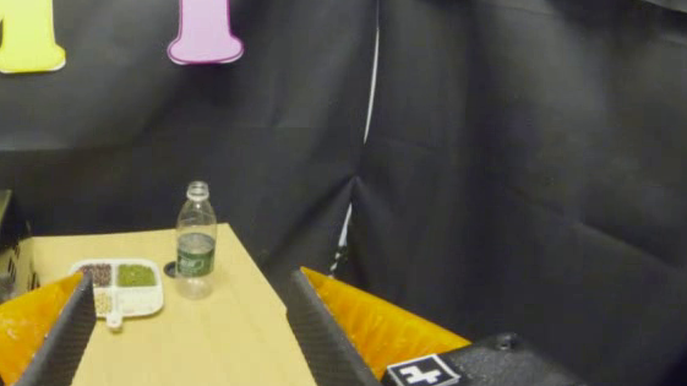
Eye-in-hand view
Give me the direct distance from the compartment plate seen at (x=119, y=287) to point (x=339, y=373). In millimetres, please.
~552 mm
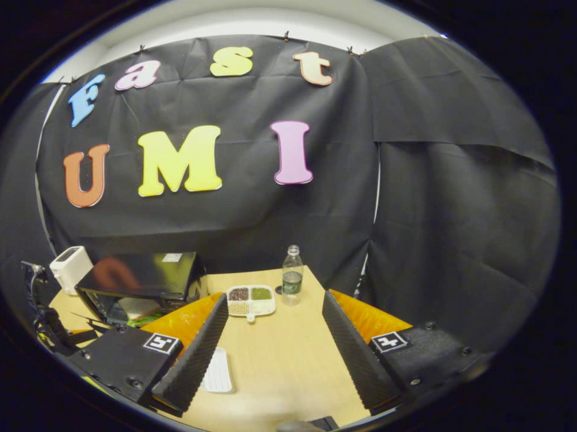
Give me the direct distance from the sectioned plate seen at (x=250, y=299) to point (x=132, y=213). In millimetres, please.
~595 mm
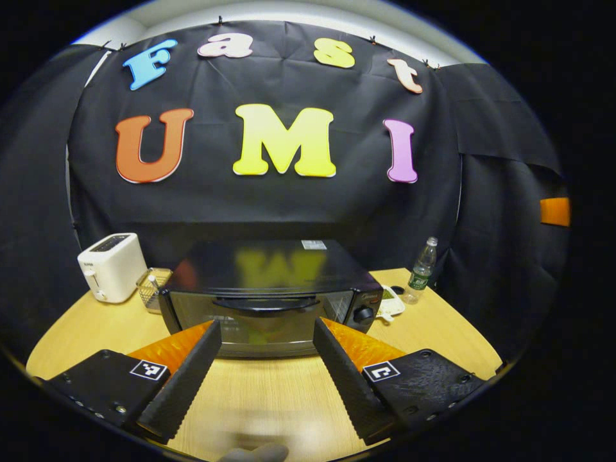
Give me the direct distance from point (x=391, y=187) to the closed oven seen at (x=268, y=294). In millimetres, please.
~617 mm
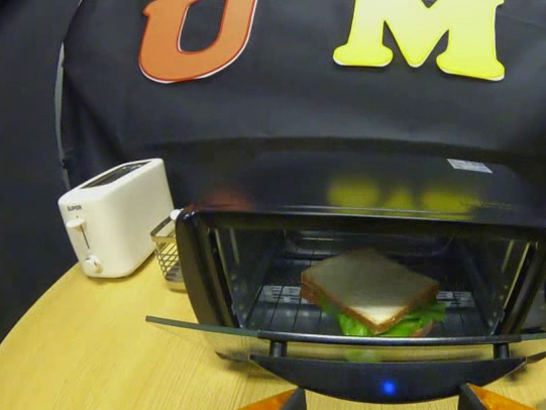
Give me the direct distance from point (x=204, y=177) to the white toaster seen at (x=114, y=215). In millimetres, please.
~231 mm
